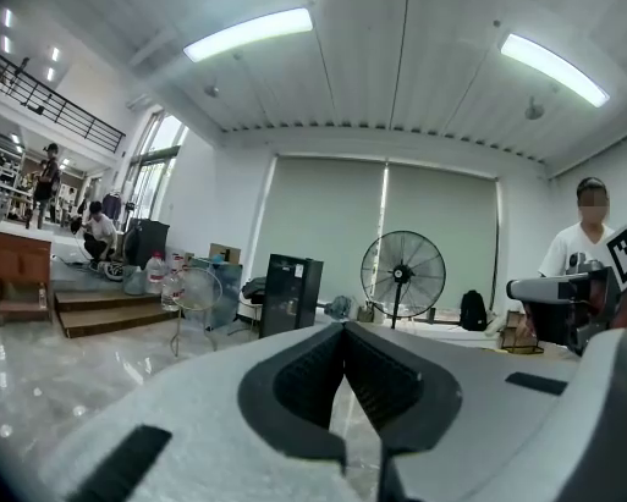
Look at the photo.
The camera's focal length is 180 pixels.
Does the point at (x=179, y=174) fall at a range of less than 30 feet from the camera? (yes/no)
=> Yes.
Q: distance between the point at (x=455, y=329) and the point at (x=358, y=150)? No need to be exact. Write numbers in words.
=> Nine feet.
What depth would a depth sensor at the camera report for the point at (x=358, y=150)? No need to be exact. Write numbers in words.
=> Eight feet.
